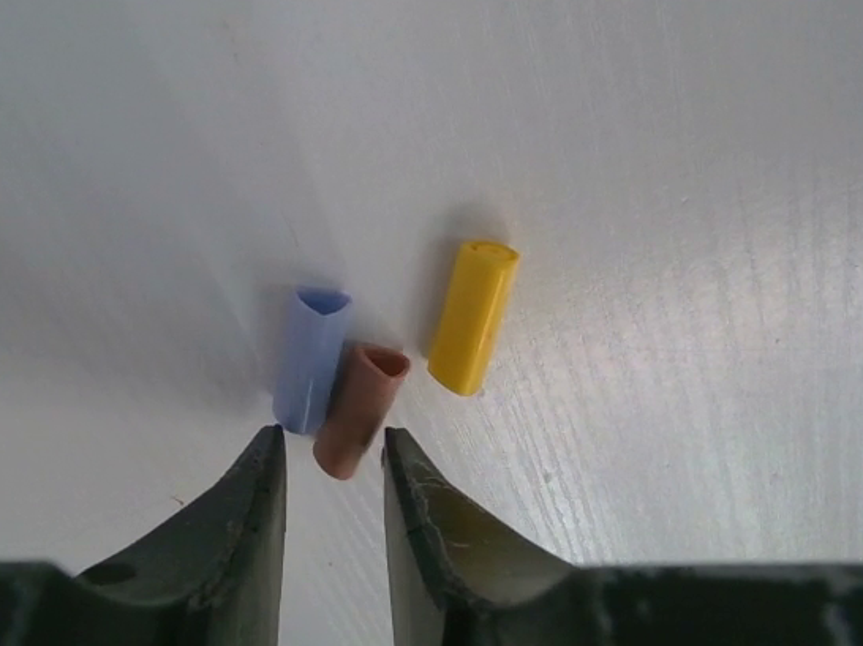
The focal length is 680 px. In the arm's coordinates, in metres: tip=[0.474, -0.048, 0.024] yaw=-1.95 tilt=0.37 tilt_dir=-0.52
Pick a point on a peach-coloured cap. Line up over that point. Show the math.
Peach-coloured cap: pixel (375, 364)
Spot straight below the gripper: (335, 434)
Gap right in the image ~ 0.009 m
Gap up in the image ~ 0.015 m
Image right, in the arm's axes = (cos(yaw), sin(yaw)) = (cos(-1.95), sin(-1.95)) = (-0.370, -0.929)
Image up, in the arm's axes = (-sin(yaw), cos(yaw)) = (0.929, -0.370)
Move = gap right * image right + gap up * image up = 0.009 * (-0.370, -0.929) + 0.015 * (0.929, -0.370) = (0.011, -0.014) m
New position = tip + move = (0.474, -0.048) + (0.011, -0.014) = (0.485, -0.062) m
Distance to move = sqrt(0.011**2 + (-0.014)**2) = 0.018 m
Lined up already (within 0.02 m)? 0.018 < 0.02, so yes
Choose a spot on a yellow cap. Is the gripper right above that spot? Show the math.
Yellow cap: pixel (486, 259)
Spot straight below the gripper: (335, 434)
Gap right in the image ~ 0.030 m
Gap up in the image ~ 0.041 m
Image right, in the arm's axes = (cos(yaw), sin(yaw)) = (cos(-1.95), sin(-1.95)) = (-0.370, -0.929)
Image up, in the arm's axes = (-sin(yaw), cos(yaw)) = (0.929, -0.370)
Move = gap right * image right + gap up * image up = 0.030 * (-0.370, -0.929) + 0.041 * (0.929, -0.370) = (0.027, -0.043) m
New position = tip + move = (0.474, -0.048) + (0.027, -0.043) = (0.501, -0.091) m
Distance to move = sqrt(0.027**2 + (-0.043)**2) = 0.051 m
Lined up (within 0.02 m)? 0.051 >= 0.02, so no
